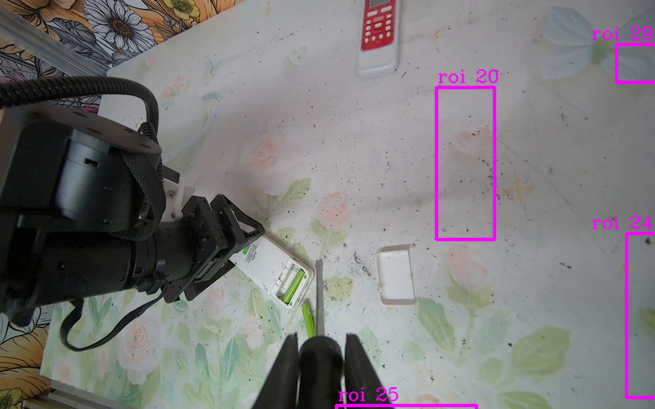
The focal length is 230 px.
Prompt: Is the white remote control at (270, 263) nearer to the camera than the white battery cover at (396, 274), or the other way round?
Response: The white battery cover

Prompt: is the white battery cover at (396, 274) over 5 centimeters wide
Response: Nope

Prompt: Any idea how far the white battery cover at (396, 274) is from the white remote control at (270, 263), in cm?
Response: Roughly 15.9 centimeters

